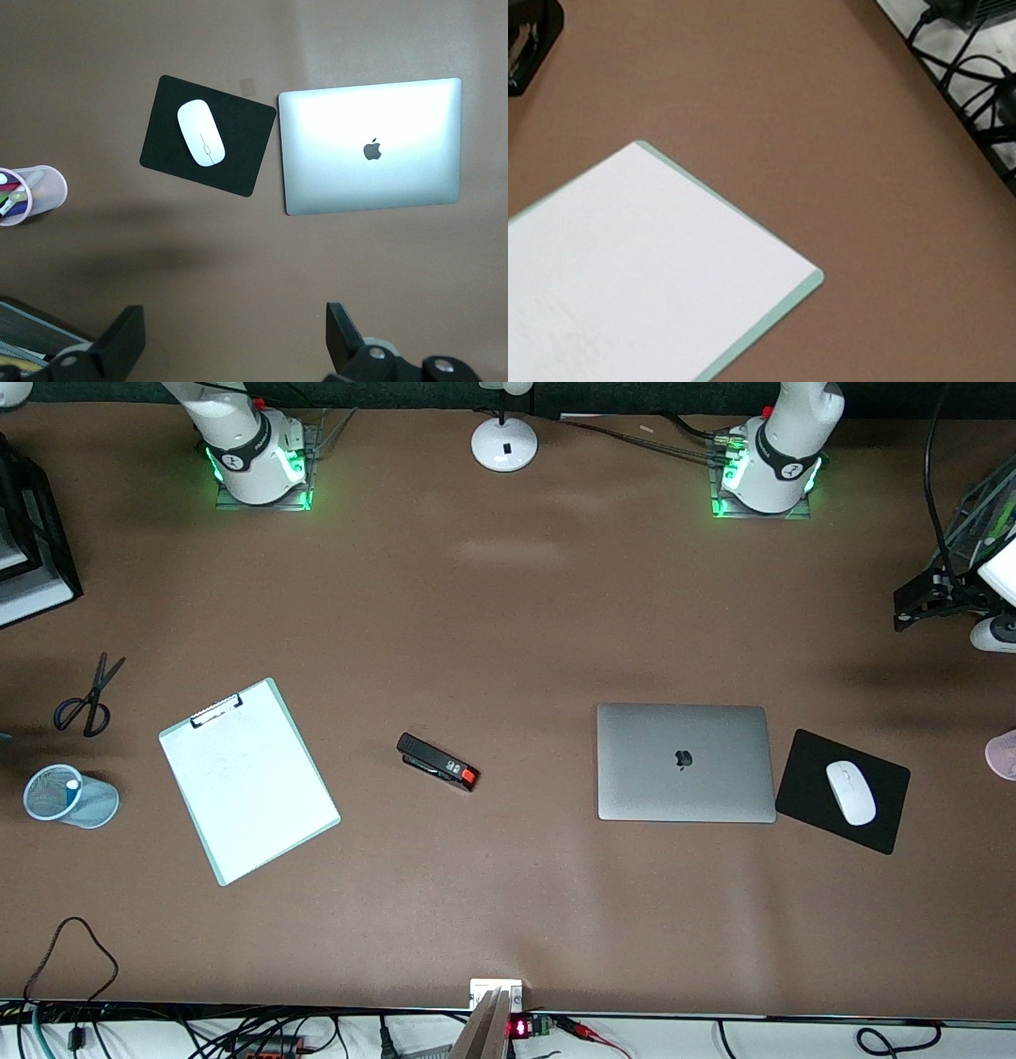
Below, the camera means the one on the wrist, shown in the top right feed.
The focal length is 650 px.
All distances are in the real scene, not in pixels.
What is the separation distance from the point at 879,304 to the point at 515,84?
1.336 feet

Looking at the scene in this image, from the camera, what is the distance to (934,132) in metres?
0.609

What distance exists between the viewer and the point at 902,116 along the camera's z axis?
2.045ft

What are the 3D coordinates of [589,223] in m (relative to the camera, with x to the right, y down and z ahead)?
(-0.140, 0.027, 0.517)

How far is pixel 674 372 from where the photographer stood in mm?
425

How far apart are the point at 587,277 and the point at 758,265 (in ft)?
0.427

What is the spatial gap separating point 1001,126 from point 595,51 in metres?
0.406

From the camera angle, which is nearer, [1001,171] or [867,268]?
[867,268]

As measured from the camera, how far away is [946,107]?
634 millimetres

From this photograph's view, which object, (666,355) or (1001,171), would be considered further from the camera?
(1001,171)

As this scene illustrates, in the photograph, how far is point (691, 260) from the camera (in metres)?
0.493

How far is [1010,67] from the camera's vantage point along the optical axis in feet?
2.276

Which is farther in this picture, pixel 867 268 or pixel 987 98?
pixel 987 98

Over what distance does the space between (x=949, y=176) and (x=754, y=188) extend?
16.5 centimetres

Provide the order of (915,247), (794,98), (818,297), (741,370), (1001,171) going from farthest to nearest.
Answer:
(794,98) > (1001,171) > (915,247) > (818,297) > (741,370)

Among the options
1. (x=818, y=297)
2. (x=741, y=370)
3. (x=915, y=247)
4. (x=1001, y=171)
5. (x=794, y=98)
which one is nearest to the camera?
(x=741, y=370)

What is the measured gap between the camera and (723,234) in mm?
514

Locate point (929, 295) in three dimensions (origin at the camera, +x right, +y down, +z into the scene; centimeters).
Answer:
(12.2, 7.7, 48.0)

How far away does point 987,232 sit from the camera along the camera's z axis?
52.6 centimetres

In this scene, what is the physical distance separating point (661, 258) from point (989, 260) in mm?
250

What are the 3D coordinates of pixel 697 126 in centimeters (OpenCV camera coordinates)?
(-6.0, -5.9, 60.7)

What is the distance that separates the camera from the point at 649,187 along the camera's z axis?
21.60 inches

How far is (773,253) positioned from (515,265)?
0.200 m
